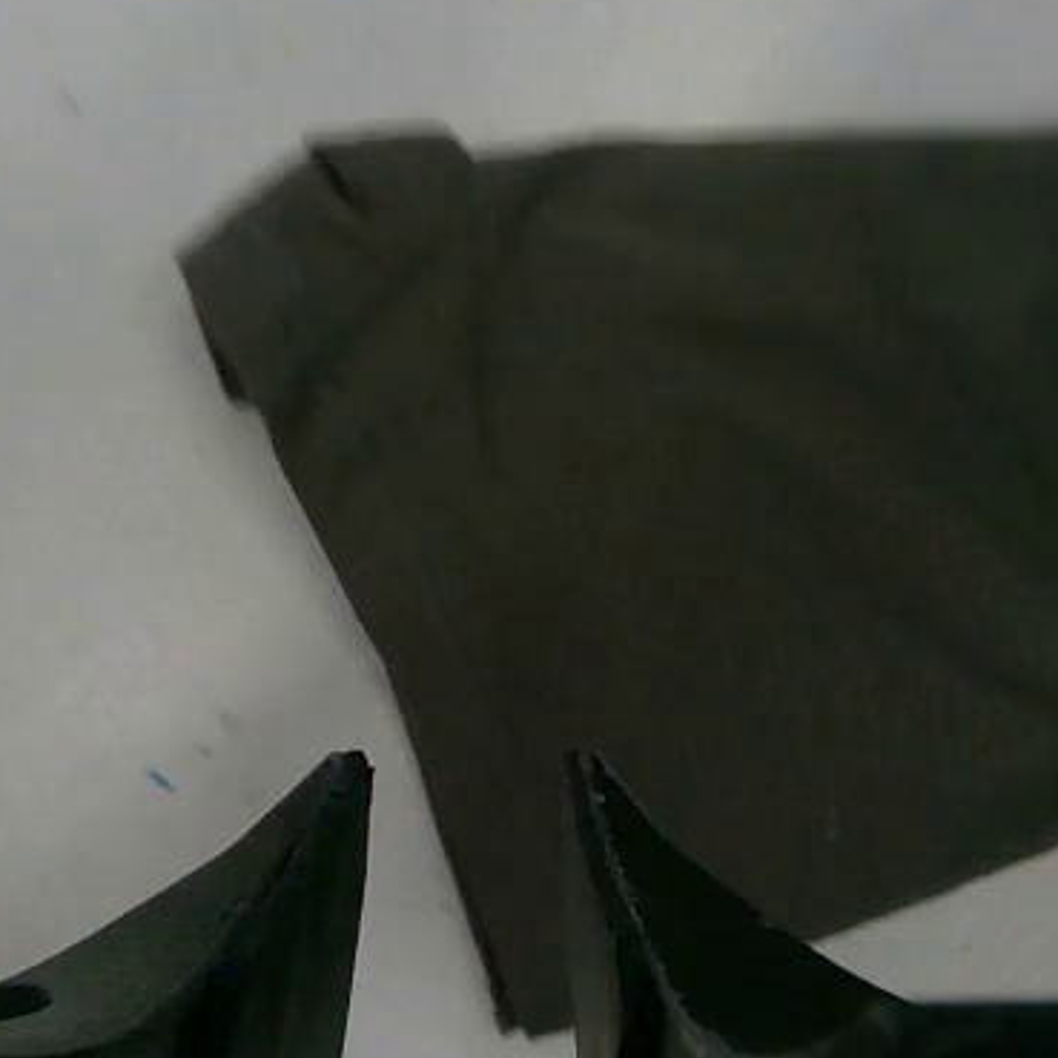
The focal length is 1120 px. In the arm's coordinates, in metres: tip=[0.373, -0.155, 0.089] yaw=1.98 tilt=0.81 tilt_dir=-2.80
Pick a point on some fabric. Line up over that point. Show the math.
Fabric: pixel (821, 483)
Going straight down, the gripper lands at: (461, 694)
Error right in the picture ~ 0.072 m
Error up in the picture ~ 0.043 m
Picture right, in the arm's axes = (cos(yaw), sin(yaw)) = (cos(1.98), sin(1.98)) = (-0.398, 0.917)
Picture up, in the arm's axes = (-sin(yaw), cos(yaw)) = (-0.917, -0.398)
Move = error right * picture right + error up * picture up = 0.072 * (-0.398, 0.917) + 0.043 * (-0.917, -0.398) = (-0.068, 0.049) m
Goal = tip + move = (0.373, -0.155) + (-0.068, 0.049) = (0.305, -0.106) m
Distance to move = sqrt((-0.068)**2 + 0.049**2) = 0.084 m
Lined up before moving (within 0.02 m)? 0.084 >= 0.02, so no
